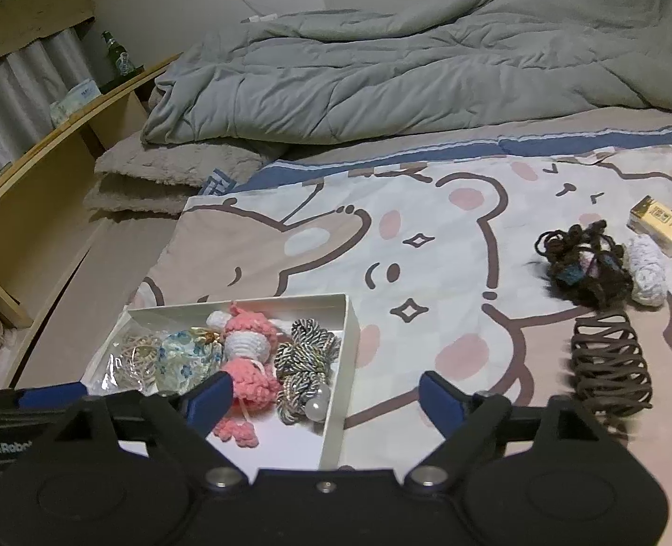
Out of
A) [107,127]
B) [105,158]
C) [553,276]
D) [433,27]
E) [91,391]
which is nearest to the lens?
[553,276]

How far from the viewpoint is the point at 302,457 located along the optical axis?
0.254 meters

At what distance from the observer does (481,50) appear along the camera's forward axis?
60.5cm

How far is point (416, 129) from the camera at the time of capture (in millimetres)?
612

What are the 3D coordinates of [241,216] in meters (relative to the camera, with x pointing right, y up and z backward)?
(-0.149, 0.090, -0.539)

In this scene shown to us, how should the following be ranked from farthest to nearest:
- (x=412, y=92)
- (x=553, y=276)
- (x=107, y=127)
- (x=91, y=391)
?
(x=107, y=127), (x=412, y=92), (x=91, y=391), (x=553, y=276)

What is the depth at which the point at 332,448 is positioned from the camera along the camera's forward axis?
23.4cm

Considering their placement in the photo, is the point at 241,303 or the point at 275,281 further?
the point at 275,281

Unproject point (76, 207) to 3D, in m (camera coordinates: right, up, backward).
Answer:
(-0.807, 0.215, -0.863)

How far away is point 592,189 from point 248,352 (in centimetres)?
45.3

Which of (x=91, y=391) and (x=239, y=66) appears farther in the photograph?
(x=239, y=66)

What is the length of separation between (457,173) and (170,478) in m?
0.475

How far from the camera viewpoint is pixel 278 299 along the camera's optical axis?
0.337 meters

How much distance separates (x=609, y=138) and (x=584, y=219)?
0.243 m

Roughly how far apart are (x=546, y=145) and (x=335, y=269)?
391 mm

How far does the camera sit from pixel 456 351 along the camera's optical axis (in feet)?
0.916

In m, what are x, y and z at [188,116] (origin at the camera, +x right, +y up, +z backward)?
(-0.295, 0.319, -0.611)

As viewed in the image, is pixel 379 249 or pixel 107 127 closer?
pixel 379 249

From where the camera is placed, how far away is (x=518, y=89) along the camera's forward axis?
53.5 centimetres

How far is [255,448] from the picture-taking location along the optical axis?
0.270 meters

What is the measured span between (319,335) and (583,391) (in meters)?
0.224

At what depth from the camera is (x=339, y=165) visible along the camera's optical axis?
0.583 metres

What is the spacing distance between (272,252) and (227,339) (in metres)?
0.182
